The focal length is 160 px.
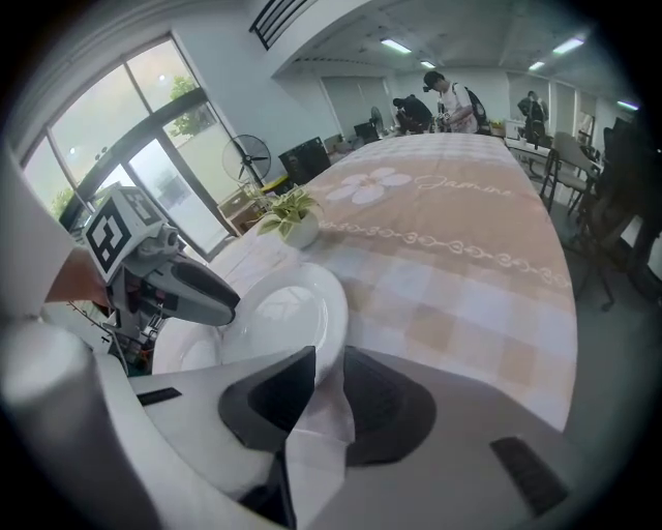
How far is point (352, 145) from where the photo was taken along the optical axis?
2862 millimetres

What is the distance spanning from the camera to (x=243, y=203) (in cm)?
219.9

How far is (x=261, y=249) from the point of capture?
0.943 feet

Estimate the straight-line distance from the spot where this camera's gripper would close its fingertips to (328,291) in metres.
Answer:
0.05

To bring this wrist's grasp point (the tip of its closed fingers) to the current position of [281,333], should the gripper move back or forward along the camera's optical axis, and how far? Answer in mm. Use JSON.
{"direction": "forward", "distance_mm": 37}

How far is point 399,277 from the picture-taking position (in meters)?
0.14

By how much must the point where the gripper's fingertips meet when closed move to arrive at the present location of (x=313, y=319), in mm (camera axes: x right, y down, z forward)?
(-11, -4, 34)

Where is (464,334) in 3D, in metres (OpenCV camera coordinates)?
(0.097, 0.050, 0.088)

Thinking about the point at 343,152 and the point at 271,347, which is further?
the point at 343,152

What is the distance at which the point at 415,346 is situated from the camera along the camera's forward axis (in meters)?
0.10

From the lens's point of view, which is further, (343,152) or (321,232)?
(343,152)

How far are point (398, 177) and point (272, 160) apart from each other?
2.85 metres

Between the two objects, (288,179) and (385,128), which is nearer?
(288,179)

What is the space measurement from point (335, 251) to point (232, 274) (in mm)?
216

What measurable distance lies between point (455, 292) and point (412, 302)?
0.04 meters

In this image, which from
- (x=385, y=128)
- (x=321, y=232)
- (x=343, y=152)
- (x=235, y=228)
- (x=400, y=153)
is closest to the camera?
(x=321, y=232)

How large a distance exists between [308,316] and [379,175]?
1.108ft

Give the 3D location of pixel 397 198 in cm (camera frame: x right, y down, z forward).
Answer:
(10.6, -11.2, 23.0)

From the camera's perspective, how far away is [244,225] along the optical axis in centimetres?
200.9

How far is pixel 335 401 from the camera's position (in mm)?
92

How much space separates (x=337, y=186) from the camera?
357 mm

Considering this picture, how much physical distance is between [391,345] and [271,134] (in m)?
3.27

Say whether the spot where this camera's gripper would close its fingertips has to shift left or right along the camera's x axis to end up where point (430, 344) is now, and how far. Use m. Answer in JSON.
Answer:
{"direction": "right", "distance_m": 0.079}

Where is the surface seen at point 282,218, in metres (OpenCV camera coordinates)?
(-0.065, -0.063, 0.193)

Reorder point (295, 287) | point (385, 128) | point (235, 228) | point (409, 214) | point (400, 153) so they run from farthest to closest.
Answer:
point (385, 128), point (235, 228), point (400, 153), point (409, 214), point (295, 287)

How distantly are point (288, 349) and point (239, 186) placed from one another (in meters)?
2.96

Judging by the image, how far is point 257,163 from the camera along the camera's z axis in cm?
207.8
